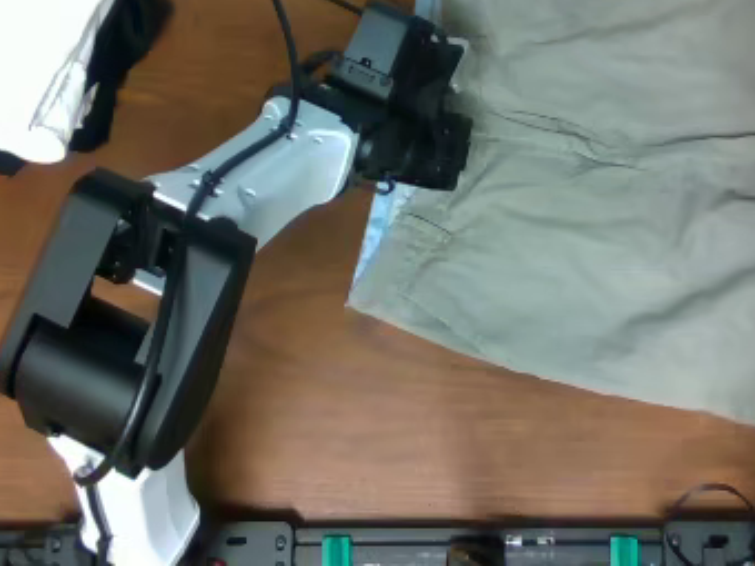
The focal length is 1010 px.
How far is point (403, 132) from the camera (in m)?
0.786
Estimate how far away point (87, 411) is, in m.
0.483
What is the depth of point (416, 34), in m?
0.745
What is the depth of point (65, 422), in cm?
49.3
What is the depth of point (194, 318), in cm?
47.6
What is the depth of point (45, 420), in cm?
51.5
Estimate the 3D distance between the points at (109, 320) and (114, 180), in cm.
7.0
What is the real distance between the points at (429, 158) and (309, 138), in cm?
22.3
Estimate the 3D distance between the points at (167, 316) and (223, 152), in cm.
12.4
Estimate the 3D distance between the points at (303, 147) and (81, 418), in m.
0.203
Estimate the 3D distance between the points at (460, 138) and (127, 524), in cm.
38.5
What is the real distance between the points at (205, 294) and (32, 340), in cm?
9.1
